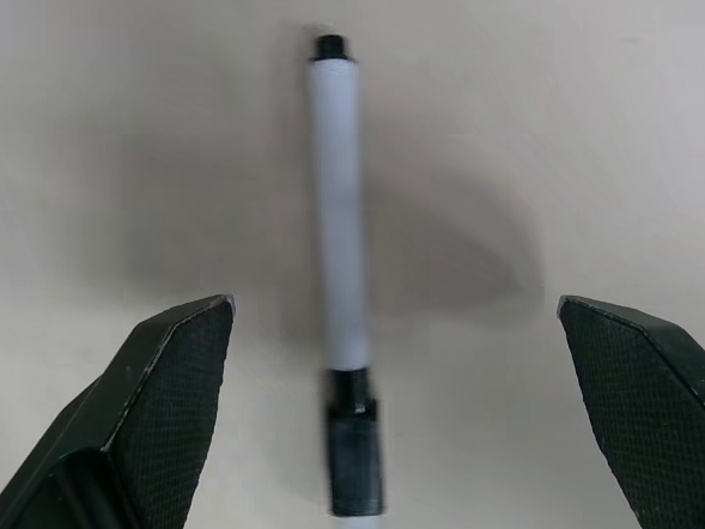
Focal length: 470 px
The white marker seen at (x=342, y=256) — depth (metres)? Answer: ~0.102 meters
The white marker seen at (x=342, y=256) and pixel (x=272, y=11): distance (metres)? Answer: ~0.053 meters
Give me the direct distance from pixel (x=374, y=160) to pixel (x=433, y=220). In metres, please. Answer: ~0.018 meters
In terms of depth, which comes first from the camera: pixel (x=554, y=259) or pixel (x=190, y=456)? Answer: Pixel (x=190, y=456)
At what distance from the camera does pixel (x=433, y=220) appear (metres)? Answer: ~0.105 meters
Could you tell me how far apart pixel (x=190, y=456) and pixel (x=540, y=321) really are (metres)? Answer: ~0.078 meters
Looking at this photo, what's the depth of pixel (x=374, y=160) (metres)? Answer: ~0.102 meters
